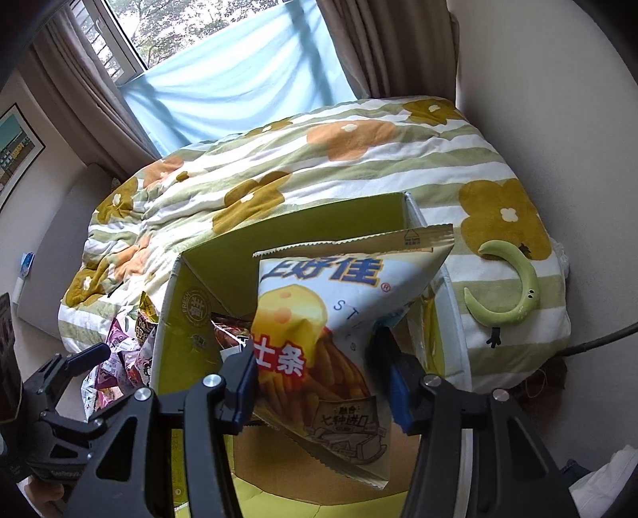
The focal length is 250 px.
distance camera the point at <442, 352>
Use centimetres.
14.5cm
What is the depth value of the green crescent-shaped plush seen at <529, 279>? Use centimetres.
35.7cm
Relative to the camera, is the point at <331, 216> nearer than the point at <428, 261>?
no
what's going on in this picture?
a black gripper is holding a snack bag over an open box, with a bed covered in a striped floral blanket behind it.
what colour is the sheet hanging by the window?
light blue
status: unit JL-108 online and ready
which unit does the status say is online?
JL-108
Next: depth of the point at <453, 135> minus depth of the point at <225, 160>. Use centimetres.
-25.1cm
